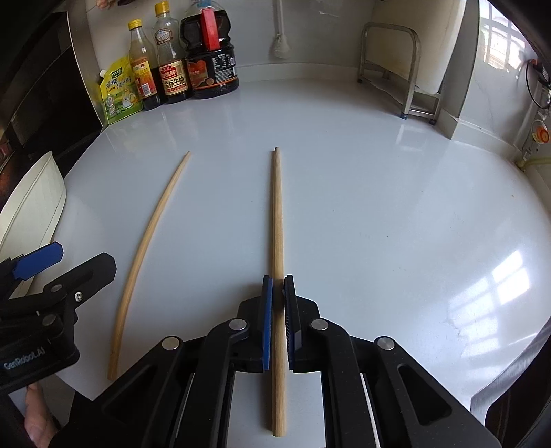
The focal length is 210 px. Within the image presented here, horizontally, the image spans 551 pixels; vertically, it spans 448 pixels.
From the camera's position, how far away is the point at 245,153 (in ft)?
0.702

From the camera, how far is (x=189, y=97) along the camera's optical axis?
0.370 m

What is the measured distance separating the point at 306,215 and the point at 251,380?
12.3 cm

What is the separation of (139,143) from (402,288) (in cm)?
38.7

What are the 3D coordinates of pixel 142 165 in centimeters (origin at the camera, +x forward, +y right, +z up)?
(22.5, -17.6, 9.1)

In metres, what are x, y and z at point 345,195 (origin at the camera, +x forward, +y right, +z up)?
(0.173, 0.058, 0.034)

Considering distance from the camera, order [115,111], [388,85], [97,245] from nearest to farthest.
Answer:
[97,245]
[388,85]
[115,111]

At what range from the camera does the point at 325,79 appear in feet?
1.293

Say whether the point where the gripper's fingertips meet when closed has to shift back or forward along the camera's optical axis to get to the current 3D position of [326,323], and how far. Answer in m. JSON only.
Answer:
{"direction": "back", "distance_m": 0.054}

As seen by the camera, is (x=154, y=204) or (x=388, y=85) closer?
(x=154, y=204)

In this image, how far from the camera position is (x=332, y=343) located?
65 mm

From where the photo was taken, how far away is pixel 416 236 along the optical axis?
14.6 cm

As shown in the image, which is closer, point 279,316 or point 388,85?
point 279,316

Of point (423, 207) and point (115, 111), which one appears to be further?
point (115, 111)

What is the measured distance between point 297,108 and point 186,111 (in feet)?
0.669

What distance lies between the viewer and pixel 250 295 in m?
0.129

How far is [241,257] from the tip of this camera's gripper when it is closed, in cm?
3.6

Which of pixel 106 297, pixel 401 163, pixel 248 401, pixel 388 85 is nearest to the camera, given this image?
pixel 248 401

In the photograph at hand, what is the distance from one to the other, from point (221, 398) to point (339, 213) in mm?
148

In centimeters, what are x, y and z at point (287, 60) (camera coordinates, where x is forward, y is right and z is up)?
(36.4, 2.5, 40.2)

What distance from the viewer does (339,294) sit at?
12.6cm

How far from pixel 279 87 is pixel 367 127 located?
221mm

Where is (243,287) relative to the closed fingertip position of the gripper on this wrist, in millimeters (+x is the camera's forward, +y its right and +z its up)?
(3, -23, 3)

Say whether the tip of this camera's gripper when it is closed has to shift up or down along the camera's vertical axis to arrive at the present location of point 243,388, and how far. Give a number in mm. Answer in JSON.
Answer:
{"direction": "down", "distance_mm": 50}

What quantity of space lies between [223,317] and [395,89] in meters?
0.484

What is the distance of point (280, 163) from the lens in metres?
0.201

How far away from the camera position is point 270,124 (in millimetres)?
253
